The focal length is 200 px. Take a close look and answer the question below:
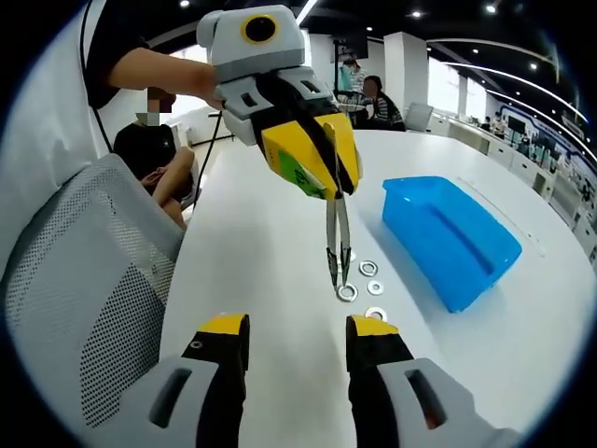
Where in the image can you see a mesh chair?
(84,281)

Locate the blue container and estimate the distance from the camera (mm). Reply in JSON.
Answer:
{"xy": [448, 232], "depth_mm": 208}

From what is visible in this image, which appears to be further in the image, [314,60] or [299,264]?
[314,60]

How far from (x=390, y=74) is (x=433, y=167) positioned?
14.002ft

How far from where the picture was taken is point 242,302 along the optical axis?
0.524 feet

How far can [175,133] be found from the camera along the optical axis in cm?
294.3

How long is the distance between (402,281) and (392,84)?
14.885ft

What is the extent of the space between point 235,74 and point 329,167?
113 millimetres

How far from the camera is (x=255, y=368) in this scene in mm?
114

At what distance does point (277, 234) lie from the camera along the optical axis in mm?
228

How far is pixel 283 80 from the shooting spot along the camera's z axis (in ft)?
0.399

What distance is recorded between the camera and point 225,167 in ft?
1.375

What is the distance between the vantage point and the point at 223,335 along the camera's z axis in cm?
7.9

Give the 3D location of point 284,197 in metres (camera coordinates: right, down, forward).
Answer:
(-0.023, -0.046, 0.293)

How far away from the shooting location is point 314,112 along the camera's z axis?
10.1 centimetres

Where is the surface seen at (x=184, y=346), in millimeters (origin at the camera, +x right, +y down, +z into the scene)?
(-97, 100, 122)

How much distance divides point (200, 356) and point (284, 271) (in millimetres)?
128

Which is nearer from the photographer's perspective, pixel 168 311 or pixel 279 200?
pixel 168 311

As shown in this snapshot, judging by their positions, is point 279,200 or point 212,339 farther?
point 279,200
